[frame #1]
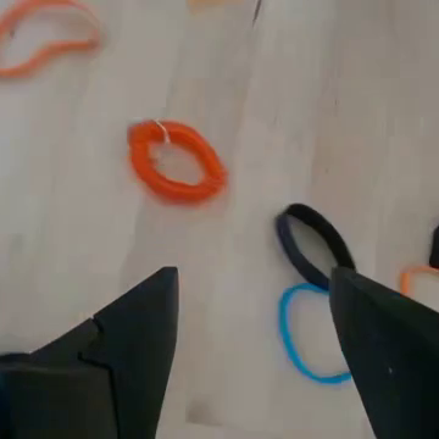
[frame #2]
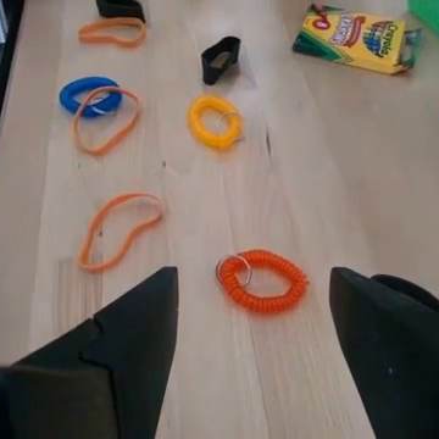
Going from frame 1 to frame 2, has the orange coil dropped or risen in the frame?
dropped
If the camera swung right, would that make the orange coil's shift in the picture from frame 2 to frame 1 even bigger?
yes
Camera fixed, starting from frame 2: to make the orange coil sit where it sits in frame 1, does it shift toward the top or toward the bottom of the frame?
toward the top
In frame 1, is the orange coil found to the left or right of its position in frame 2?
left
